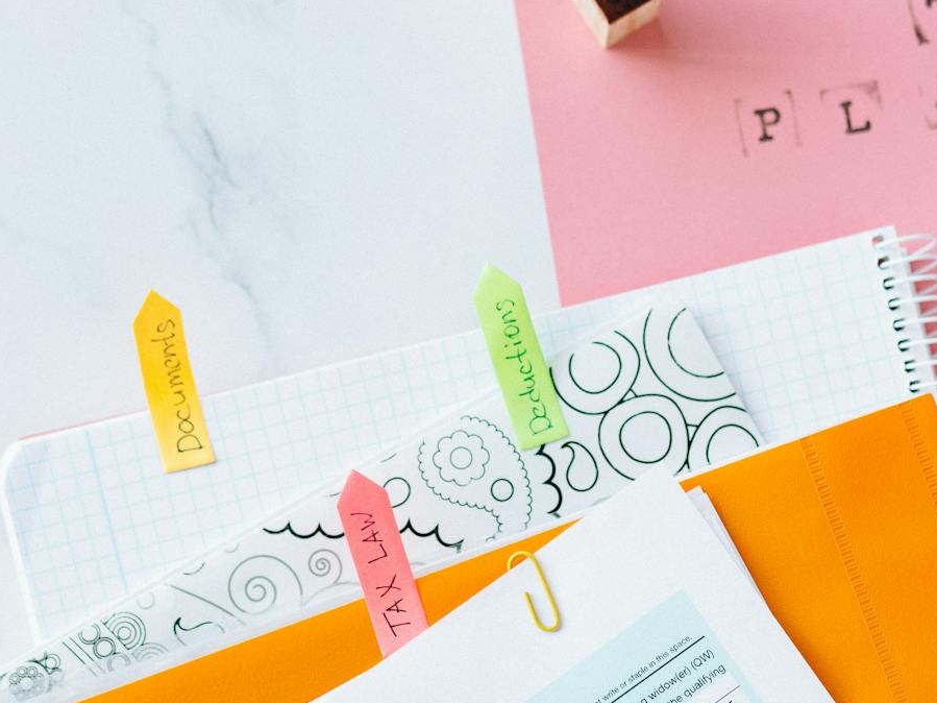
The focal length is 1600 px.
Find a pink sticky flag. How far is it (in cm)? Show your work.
Location: (380, 562)
Edges: (353, 471), (403, 644)
Size in pixels = √((403 − 353)² + (644 − 471)²) = 180 px
Actual size ≈ 3.9 cm
Depth = focal length × actual size / size in pixels = 1600 × 3.9 / 180 = 34.7 cm
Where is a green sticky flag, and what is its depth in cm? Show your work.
Location: (518, 360)
Edges: (487, 265), (545, 443)
Size in pixels = √((545 − 487)² + (443 − 265)²) = 187 px
Actual size ≈ 4.6 cm
Depth = focal length × actual size / size in pixels = 1600 × 4.6 / 187 = 39.4 cm
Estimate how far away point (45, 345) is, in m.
0.416
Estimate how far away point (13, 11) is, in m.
0.419
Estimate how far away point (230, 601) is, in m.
0.376
